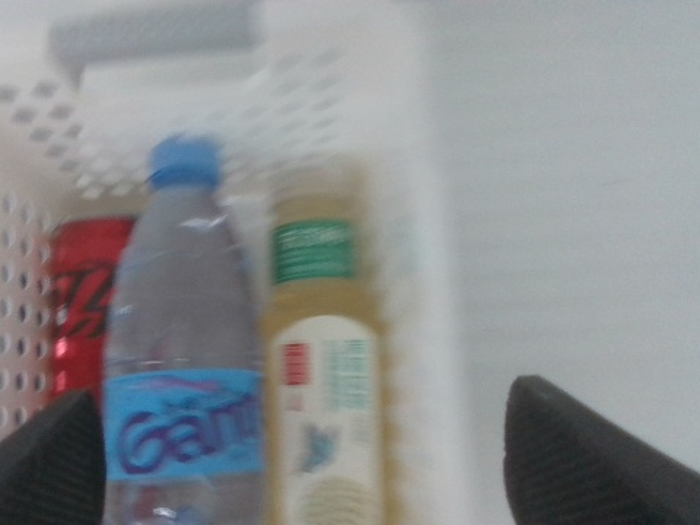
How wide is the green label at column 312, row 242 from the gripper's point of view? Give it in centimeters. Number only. 3.5
